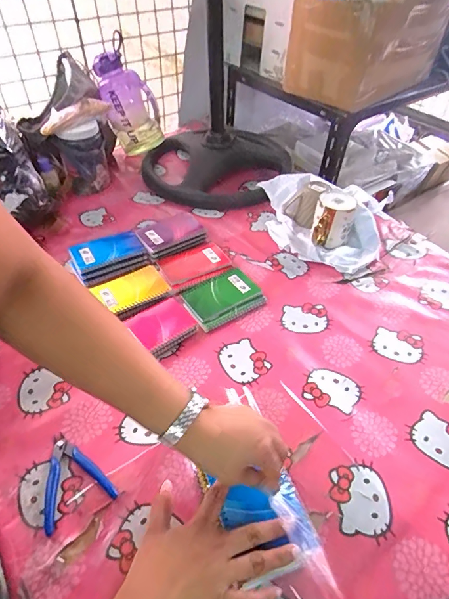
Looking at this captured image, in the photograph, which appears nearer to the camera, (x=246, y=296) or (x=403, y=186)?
(x=246, y=296)

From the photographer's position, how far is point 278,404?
1.898ft

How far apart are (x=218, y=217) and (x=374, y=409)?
0.550 meters

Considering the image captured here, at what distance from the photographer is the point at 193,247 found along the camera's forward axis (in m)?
0.808

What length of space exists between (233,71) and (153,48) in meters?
0.240

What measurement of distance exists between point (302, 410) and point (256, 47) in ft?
3.296

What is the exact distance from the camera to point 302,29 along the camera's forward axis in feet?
3.004

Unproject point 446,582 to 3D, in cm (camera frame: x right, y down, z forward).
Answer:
(24.0, 30.7, 42.4)

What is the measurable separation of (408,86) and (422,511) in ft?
3.300

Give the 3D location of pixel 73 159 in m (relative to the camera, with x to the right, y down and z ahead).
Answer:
(-0.360, -0.334, 0.938)

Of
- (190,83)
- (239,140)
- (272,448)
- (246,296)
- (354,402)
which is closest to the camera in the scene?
(272,448)

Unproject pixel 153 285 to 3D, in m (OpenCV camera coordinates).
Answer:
(-0.133, -0.027, 0.737)

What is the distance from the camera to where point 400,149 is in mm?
1293

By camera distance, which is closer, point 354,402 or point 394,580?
point 394,580

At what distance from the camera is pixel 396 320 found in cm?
69.6

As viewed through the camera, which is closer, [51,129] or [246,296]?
[246,296]

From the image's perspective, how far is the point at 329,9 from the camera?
2.658 ft

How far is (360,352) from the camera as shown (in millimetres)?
647

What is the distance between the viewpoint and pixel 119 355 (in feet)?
1.225

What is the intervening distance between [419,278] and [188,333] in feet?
1.522

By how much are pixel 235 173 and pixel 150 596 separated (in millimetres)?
877

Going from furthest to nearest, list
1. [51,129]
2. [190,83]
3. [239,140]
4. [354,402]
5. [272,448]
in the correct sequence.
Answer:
[190,83] → [239,140] → [51,129] → [354,402] → [272,448]

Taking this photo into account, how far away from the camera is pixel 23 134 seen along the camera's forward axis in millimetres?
879
